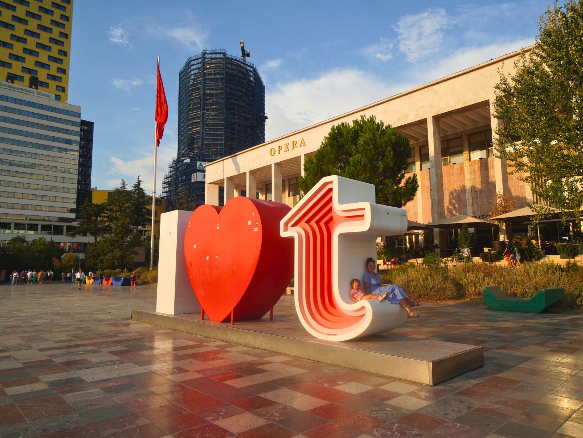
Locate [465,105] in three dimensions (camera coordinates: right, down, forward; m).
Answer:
(11.27, -7.30, 24.70)

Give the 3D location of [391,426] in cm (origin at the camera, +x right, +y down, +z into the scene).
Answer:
(91, 189, 351)

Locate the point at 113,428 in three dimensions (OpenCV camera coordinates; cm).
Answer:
(-163, 192, 356)

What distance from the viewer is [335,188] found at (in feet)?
20.9

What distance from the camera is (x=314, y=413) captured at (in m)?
3.85

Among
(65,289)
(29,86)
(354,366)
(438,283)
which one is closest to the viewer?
(354,366)

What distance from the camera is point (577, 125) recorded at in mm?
12063

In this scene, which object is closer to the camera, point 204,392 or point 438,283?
point 204,392

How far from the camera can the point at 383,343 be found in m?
6.04

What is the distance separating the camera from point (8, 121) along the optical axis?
71027 millimetres

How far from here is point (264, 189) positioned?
4747 cm

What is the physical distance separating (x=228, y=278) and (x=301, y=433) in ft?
17.5

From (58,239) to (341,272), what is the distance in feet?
270

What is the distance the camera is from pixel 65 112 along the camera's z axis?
77.5m

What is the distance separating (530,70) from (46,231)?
270 feet

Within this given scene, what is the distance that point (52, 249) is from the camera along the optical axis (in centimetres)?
5307

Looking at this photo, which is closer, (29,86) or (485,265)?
(485,265)

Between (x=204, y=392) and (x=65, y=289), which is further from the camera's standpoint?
(x=65, y=289)

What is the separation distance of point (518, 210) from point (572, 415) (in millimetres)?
18469

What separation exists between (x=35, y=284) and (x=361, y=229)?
4401 cm

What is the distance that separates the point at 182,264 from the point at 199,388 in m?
5.81

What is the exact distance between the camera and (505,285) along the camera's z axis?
1425 centimetres

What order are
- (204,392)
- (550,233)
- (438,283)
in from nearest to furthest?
(204,392) → (438,283) → (550,233)
